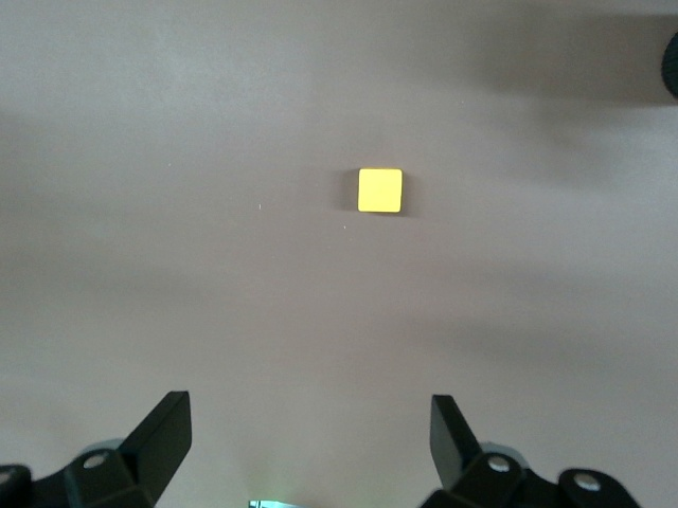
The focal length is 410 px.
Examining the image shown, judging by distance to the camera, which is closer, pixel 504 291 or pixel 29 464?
pixel 504 291

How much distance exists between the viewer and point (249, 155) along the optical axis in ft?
1.741

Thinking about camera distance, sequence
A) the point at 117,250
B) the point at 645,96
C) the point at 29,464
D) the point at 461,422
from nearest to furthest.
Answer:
the point at 461,422, the point at 645,96, the point at 117,250, the point at 29,464

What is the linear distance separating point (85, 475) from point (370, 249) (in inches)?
18.32

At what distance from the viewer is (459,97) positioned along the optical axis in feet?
1.634

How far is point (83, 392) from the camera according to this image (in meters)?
0.633

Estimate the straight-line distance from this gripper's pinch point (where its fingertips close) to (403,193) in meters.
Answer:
0.402

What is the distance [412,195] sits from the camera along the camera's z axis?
0.529 metres

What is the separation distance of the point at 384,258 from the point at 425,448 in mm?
303

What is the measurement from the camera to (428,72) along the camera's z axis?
49.4cm

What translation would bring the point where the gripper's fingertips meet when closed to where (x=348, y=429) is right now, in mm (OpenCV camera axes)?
(20, 203, 454)

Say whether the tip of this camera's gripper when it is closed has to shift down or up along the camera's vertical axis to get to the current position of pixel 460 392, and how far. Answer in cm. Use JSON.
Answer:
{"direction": "down", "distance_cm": 13.8}

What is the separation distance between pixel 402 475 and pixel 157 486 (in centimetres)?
59.7

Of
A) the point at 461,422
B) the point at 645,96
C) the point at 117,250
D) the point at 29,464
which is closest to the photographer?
the point at 461,422

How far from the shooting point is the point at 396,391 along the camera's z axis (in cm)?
59.7

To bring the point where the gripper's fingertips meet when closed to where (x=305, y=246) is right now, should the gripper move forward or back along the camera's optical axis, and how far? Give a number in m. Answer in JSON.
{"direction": "forward", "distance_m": 0.391}

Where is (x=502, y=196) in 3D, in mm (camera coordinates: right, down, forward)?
(206, -76, 522)

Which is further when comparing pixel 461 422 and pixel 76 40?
pixel 76 40

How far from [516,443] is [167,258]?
57.4 cm

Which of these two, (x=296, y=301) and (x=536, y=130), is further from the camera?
(x=296, y=301)

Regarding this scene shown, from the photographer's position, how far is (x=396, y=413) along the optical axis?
60.6cm

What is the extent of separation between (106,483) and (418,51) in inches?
20.27

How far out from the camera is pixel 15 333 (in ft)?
2.023

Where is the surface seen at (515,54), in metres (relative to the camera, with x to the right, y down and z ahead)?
(0.206, -0.239, 0.482)

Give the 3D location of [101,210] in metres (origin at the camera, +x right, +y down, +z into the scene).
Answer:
(-0.332, -0.063, 0.561)

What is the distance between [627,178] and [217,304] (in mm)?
564

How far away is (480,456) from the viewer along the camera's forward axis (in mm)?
108
